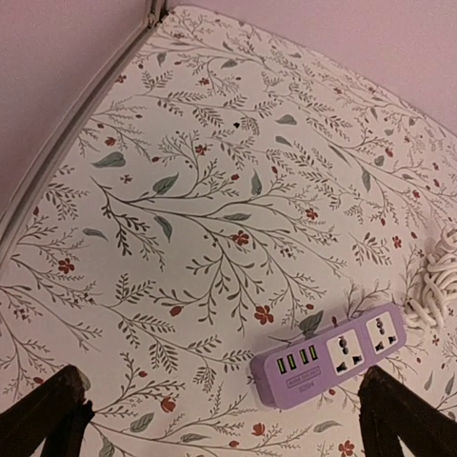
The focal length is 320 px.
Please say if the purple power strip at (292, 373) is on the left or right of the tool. Right.
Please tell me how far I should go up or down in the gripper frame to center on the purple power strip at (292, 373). Down 12.3 cm.
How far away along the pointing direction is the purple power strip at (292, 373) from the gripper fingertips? 10.4 cm.
